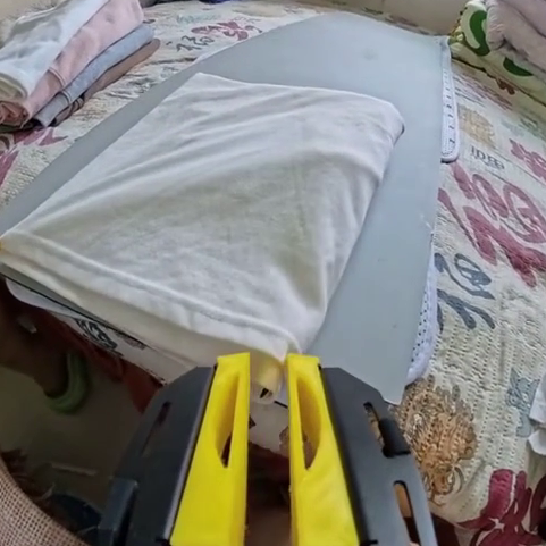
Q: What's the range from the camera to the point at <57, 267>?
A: About 0.285 meters.
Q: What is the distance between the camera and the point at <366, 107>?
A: About 0.408 meters.
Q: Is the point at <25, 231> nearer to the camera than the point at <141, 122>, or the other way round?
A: The point at <25, 231>.
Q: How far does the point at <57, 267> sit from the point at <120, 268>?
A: About 0.077 meters.
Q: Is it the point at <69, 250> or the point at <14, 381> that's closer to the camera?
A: The point at <69, 250>.
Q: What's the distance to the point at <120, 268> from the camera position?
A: About 0.280 meters.
